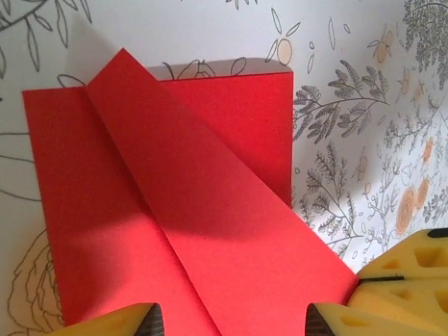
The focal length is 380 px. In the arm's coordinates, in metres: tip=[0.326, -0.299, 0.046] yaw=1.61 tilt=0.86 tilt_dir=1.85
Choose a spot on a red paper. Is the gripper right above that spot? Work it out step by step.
Red paper: pixel (204, 230)
Going straight down, the gripper lands at: (163, 282)
Error right in the picture ≈ 0.009 m
Error up in the picture ≈ 0.017 m
Picture right, in the arm's axes = (cos(yaw), sin(yaw)) = (cos(1.61), sin(1.61)) = (-0.039, 0.999)
Picture up, in the arm's axes = (-sin(yaw), cos(yaw)) = (-0.999, -0.039)
Move = error right × picture right + error up × picture up = 0.009 × (-0.039, 0.999) + 0.017 × (-0.999, -0.039) = (-0.017, 0.008) m
Goal = tip + move = (0.326, -0.299) + (-0.017, 0.008) = (0.309, -0.291) m
Length of the move = √((-0.017)² + 0.008²) = 0.019 m
Lined up (within 0.02 m)? 0.019 < 0.02, so yes
